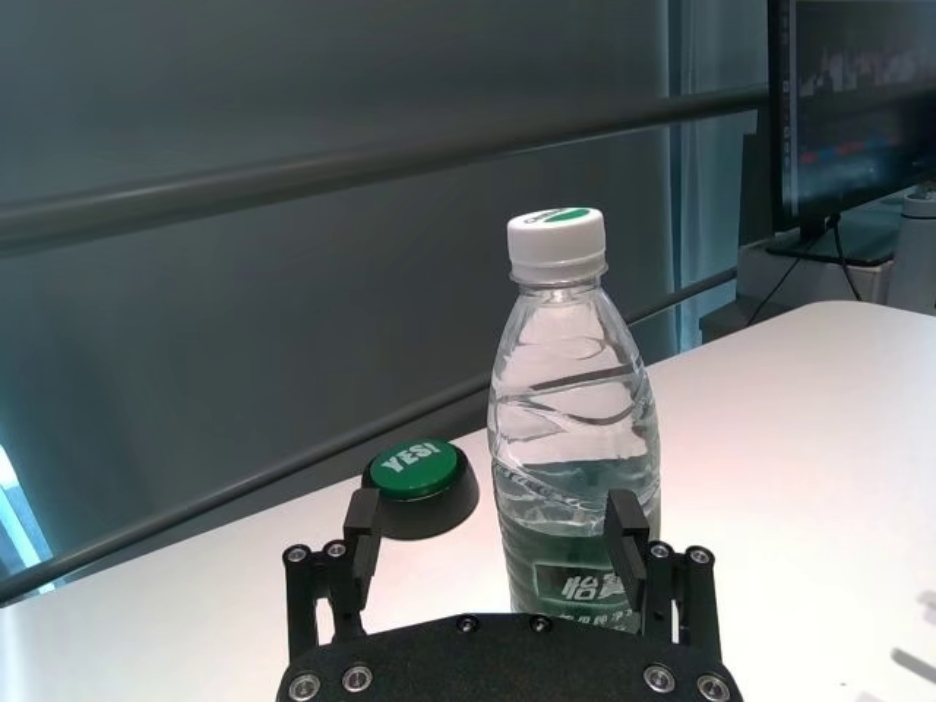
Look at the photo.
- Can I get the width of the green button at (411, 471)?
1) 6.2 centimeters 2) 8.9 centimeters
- 1)
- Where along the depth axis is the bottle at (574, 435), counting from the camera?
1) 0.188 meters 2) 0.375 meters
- 1)
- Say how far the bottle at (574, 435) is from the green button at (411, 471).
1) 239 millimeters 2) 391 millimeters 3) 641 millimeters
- 1)
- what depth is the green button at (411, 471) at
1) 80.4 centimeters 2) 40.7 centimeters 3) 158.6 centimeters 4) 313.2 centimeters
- 2)
